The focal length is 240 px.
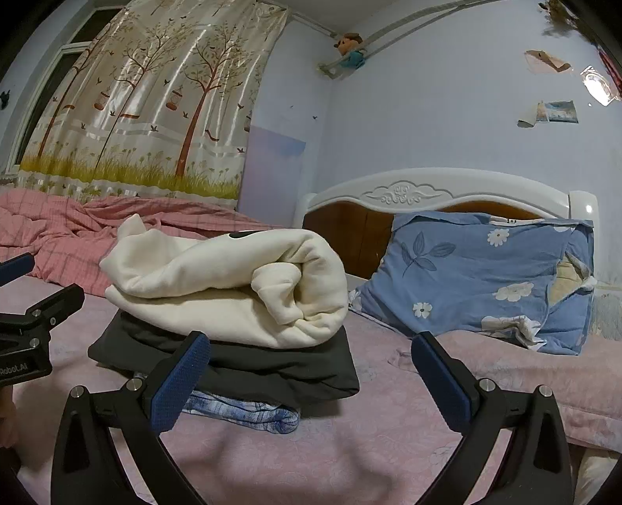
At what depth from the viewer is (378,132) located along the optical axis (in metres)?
1.090

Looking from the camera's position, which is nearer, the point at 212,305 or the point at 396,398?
the point at 212,305

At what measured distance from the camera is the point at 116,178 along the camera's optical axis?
0.819 meters

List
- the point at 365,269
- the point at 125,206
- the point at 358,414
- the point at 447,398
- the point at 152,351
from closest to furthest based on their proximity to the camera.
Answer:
the point at 447,398 < the point at 152,351 < the point at 358,414 < the point at 125,206 < the point at 365,269

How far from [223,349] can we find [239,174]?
1.144 m

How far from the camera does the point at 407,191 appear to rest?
851 mm

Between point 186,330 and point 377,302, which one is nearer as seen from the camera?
point 186,330

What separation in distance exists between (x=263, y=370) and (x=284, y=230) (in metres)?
0.128

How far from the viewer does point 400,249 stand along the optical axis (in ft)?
2.305

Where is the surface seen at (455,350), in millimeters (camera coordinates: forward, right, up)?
(300, 223, -149)

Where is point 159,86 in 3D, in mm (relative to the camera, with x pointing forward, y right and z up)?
(816, -757, 851)

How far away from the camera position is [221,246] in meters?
0.205

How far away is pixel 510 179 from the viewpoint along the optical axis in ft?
1.731

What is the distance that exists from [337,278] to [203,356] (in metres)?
0.134

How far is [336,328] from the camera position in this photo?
0.201 meters

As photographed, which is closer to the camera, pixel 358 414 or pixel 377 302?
pixel 358 414

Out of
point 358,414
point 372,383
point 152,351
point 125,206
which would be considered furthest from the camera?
point 125,206

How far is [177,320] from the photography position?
0.630 ft

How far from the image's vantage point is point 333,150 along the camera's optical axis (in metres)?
1.376

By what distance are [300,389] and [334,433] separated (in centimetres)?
7.4

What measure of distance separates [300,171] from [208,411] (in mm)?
1444

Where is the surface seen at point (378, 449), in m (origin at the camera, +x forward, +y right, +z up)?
(0.175, 0.068, -0.197)

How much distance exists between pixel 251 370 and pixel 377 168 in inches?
42.22
